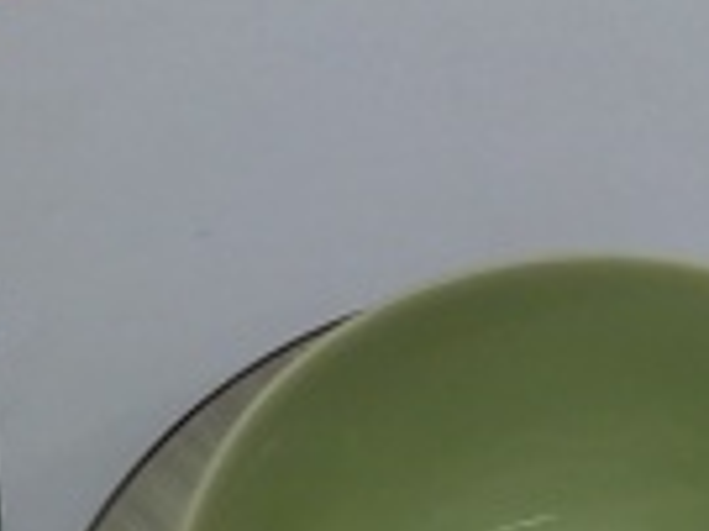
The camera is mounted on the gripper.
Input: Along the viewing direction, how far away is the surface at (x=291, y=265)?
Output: Around 28.5 centimetres.
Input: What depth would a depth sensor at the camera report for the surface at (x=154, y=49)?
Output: It's about 34.8 centimetres away.
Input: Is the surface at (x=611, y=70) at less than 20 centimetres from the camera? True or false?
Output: False.
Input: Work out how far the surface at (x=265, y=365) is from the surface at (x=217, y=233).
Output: Somewhere around 7.3 centimetres.
